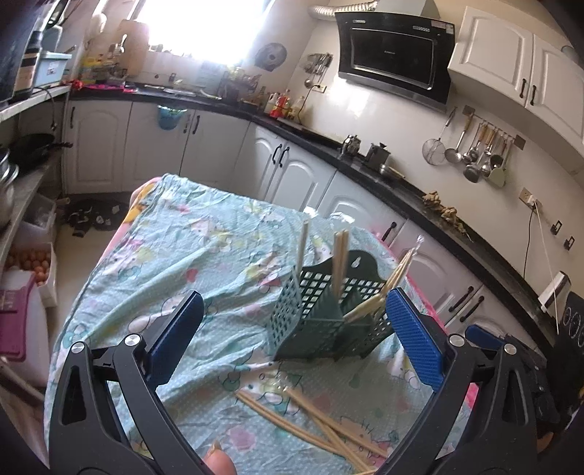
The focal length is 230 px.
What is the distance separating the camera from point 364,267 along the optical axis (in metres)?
0.306

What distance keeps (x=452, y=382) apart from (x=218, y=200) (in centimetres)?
60.2

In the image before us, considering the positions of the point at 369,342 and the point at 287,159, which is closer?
the point at 369,342

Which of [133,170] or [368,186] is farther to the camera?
[133,170]

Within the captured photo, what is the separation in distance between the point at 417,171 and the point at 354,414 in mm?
1326

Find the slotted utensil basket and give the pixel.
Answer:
(328, 314)

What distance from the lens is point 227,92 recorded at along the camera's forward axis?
155.6 centimetres

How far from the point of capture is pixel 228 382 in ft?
0.734

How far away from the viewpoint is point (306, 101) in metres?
1.763

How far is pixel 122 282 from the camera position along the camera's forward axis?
0.260 metres

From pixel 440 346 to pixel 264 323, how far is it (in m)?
0.300

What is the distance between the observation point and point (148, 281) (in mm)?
287

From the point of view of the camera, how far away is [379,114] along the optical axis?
51.75 inches

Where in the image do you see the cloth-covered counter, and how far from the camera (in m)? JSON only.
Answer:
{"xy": [204, 255], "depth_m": 0.384}

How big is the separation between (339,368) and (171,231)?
1.295 ft

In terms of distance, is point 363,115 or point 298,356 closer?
point 298,356

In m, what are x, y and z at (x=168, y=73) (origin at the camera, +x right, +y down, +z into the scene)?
(-0.960, -1.232, 1.224)

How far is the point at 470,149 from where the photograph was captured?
35.68 inches

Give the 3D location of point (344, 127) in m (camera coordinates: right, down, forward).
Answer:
(0.391, -0.789, 1.527)
